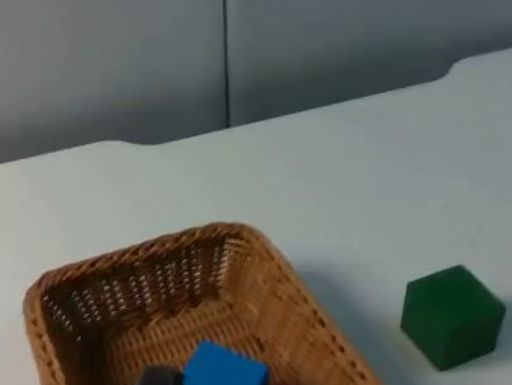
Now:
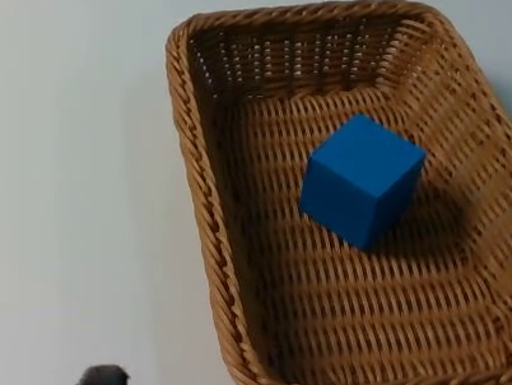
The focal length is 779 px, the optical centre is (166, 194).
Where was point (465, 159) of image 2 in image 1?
[305, 359]
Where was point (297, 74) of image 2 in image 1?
[148, 302]
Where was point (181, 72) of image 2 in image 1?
[40, 334]
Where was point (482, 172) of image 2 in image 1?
[320, 370]
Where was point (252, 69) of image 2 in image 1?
[107, 307]
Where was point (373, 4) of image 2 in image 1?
[197, 232]
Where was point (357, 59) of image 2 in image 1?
[197, 277]
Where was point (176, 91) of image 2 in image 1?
[38, 354]
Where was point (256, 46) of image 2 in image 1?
[106, 287]
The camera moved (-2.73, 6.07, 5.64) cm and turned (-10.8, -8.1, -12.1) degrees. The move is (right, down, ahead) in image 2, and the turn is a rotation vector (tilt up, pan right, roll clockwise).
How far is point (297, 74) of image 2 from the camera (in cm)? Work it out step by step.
Match in image 1: (148, 302)
Lens distortion: small
Corrected for the turn = (148, 302) rotated by (10.8, 8.1, 12.1) degrees = (251, 161)
Shift in y = 161 - 74 = 87 px
Pixels from centre = 161 - 194 = -33 px
Depth = (focal length * move down - pixels from centre * move ahead) / shift = (779 * 6.07 - (-33) * 5.64) / 87 = (4728.53 - (-186.12)) / 87 = 4914.65 / 87 = 56.5 cm
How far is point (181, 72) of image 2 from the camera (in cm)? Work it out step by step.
Match in image 1: (40, 334)
Lens distortion: small
Corrected for the turn = (40, 334) rotated by (10.8, 8.1, 12.1) degrees = (141, 168)
Shift in y = 168 - 72 = 96 px
Pixels from centre = 168 - 194 = -26 px
Depth = (focal length * move down - pixels from centre * move ahead) / shift = (779 * 6.07 - (-26) * 5.64) / 96 = (4728.53 - (-146.64)) / 96 = 4875.17 / 96 = 50.8 cm
